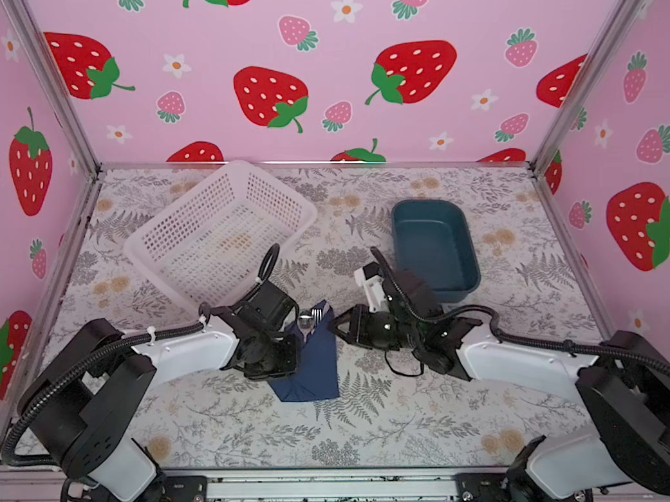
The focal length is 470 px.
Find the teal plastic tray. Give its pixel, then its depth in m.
(434, 246), 1.108 m
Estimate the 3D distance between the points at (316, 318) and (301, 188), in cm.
36.7
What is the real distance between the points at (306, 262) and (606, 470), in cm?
64.4
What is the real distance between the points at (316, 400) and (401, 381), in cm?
16.5
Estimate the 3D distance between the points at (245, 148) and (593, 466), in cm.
95.9
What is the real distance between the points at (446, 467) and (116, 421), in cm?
58.7
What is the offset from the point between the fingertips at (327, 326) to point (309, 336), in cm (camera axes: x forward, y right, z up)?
7.3, -3.2, -3.7
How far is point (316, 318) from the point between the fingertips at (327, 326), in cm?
9.6
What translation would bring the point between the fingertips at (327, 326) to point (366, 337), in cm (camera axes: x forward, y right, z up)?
-8.6, 5.7, 0.3
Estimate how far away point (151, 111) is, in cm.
115.1
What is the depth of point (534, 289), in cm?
100.8
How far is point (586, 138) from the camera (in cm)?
109.2
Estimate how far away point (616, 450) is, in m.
0.470
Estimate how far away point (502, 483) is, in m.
0.758
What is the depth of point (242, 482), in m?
0.784
